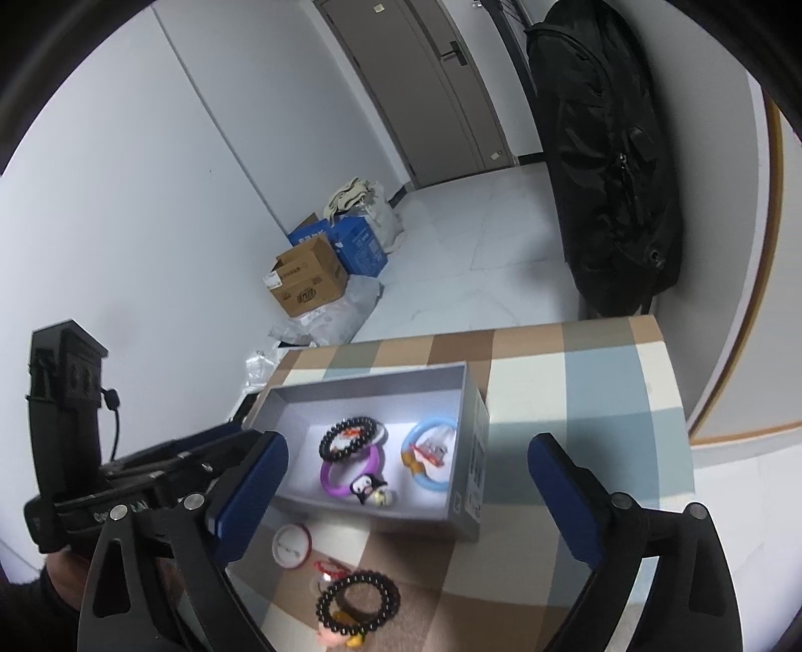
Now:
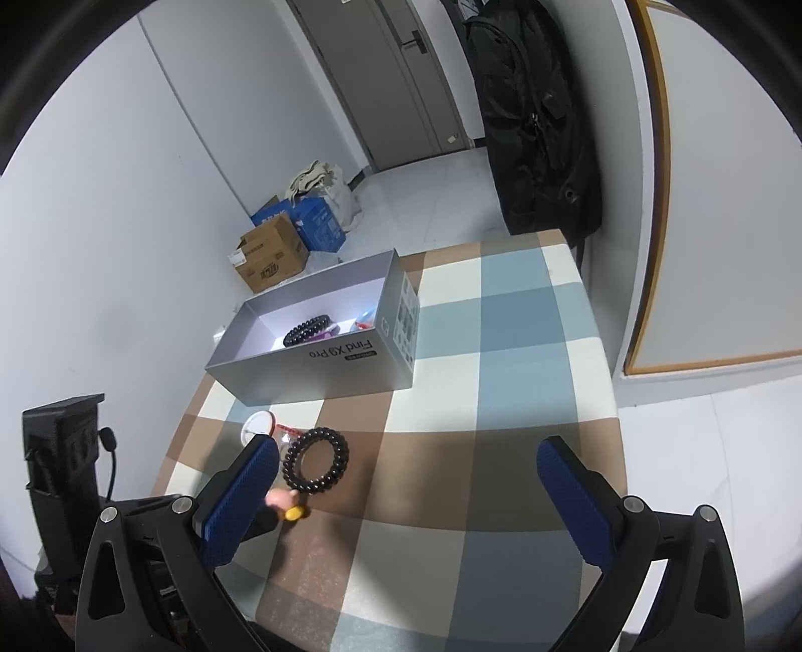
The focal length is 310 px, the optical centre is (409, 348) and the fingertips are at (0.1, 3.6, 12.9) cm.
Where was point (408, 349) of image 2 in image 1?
[477, 498]
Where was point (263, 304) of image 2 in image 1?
[297, 393]
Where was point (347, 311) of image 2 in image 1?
[400, 419]
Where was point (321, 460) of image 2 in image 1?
[367, 603]
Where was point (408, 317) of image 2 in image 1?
[479, 455]
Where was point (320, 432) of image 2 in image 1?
[368, 577]
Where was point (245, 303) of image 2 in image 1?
[273, 390]
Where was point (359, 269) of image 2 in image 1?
[421, 378]
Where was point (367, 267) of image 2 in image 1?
[430, 377]
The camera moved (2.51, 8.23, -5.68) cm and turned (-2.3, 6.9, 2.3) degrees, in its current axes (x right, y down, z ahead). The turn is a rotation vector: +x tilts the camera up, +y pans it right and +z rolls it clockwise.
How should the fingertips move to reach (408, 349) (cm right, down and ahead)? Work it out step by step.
Same point in image 1: (477, 498)
Lens distortion: too large to triangulate
Estimated depth ≈ 23.6 cm
Right of the camera = (x - centre x) × depth / focal length = (408 - 409) × 23.6 / 310 = -0.1 cm
Down from the camera = (y - centre y) × depth / focal length = (349 - 348) × 23.6 / 310 = 0.1 cm
From the fingertips = (right, down, depth) - fingertips = (-0.1, 0.1, 23.6) - (0.1, 3.6, 12.9) = (-0.2, -3.5, 10.7) cm
Between the fingers? no
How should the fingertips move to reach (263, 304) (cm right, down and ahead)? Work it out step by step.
Same point in image 1: (297, 393)
Lens distortion: too large to triangulate
Estimated depth ≈ 30.4 cm
Right of the camera ≈ -15.8 cm
Down from the camera ≈ -4.8 cm
From the fingertips = (right, down, depth) - fingertips = (-15.8, -4.8, 30.4) - (0.1, 3.6, 12.9) = (-15.9, -8.4, 17.5) cm
Between the fingers? no
